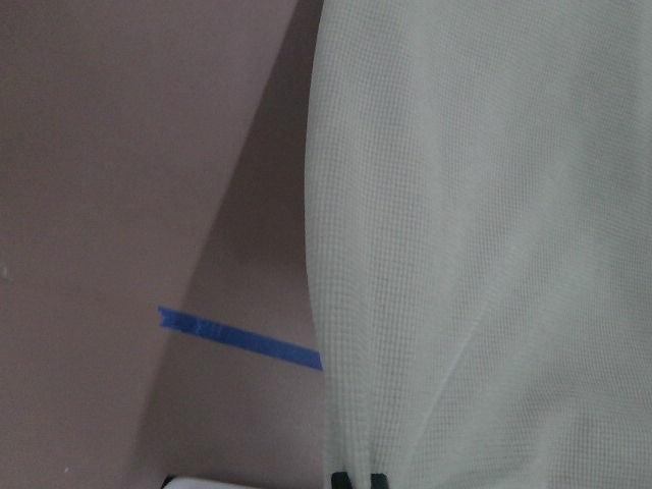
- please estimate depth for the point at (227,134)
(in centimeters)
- 23.7 cm
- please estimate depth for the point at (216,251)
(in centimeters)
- 24.3 cm
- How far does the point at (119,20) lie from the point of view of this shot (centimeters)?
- 22.1 cm
